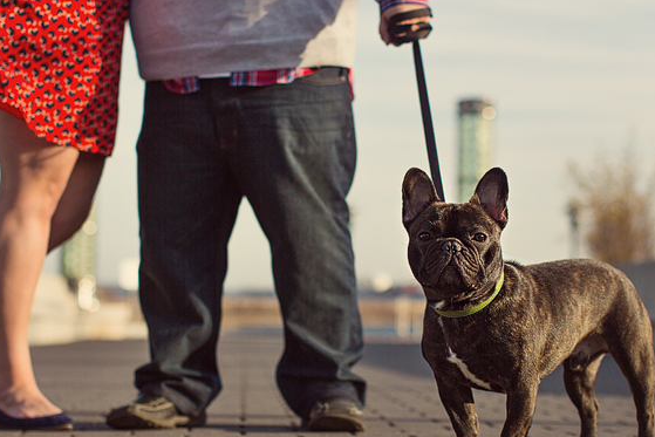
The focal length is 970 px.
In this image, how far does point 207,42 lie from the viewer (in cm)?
394

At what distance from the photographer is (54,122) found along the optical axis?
3707 millimetres

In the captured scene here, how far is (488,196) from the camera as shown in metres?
2.97

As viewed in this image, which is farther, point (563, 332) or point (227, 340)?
point (227, 340)

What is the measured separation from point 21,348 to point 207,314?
0.77 metres

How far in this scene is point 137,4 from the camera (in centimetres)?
409

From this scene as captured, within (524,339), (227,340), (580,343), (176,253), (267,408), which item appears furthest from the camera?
(227,340)

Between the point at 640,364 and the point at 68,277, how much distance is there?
1221 inches

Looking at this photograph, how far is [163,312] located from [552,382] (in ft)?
16.1

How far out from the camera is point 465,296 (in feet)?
9.14

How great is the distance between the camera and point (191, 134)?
3.99m

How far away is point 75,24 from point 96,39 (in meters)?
0.11

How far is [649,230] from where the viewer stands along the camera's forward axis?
27.6 metres

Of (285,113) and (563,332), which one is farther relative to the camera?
(285,113)

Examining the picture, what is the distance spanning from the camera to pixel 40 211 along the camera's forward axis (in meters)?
3.77

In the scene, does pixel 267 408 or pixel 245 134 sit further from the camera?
pixel 267 408

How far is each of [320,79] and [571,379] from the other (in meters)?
1.57

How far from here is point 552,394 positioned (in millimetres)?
6434

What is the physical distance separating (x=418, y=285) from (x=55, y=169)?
1660mm

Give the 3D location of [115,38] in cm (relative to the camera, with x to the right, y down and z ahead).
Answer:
(-88, -74, 397)

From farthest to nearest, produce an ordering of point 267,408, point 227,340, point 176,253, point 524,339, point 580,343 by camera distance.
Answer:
point 227,340
point 267,408
point 176,253
point 580,343
point 524,339

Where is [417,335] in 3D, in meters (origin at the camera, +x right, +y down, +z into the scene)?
(3.86, 5.03, 41.56)

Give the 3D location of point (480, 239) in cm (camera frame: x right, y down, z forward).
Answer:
(44, 6, 281)
